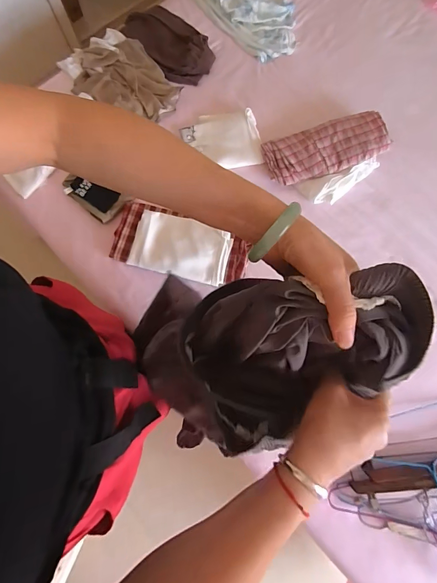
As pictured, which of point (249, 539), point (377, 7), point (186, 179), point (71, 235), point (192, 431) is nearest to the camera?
point (186, 179)

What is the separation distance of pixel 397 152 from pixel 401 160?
0.03 metres

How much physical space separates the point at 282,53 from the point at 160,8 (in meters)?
0.46

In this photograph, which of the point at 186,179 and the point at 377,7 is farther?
the point at 377,7

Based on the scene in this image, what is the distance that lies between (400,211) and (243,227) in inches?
32.05

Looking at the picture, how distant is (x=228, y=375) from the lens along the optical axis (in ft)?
1.39

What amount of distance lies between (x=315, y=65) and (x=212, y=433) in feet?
3.66

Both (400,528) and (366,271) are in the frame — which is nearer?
(366,271)

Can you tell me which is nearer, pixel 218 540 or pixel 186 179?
pixel 186 179

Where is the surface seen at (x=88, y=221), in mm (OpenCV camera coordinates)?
(-356, -203, 905)

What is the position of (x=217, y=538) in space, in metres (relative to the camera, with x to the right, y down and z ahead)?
(-0.002, 0.191, 0.320)

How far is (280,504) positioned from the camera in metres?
0.31

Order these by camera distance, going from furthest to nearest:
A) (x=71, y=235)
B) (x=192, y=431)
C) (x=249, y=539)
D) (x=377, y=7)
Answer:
(x=377, y=7), (x=71, y=235), (x=192, y=431), (x=249, y=539)

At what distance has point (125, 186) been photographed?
29.7 centimetres

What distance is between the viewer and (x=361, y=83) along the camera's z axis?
971 millimetres

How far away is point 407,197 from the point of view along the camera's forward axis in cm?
94.0

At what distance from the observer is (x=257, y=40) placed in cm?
98.9

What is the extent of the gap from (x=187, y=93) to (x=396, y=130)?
0.66 m

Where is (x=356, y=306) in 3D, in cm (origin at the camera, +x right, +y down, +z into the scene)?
(11.1, 0.7, 28.4)

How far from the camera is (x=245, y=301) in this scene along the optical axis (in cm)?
31.9

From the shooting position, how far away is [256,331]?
31.4 centimetres

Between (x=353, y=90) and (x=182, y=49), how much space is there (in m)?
0.56

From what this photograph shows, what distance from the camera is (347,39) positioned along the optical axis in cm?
100.5
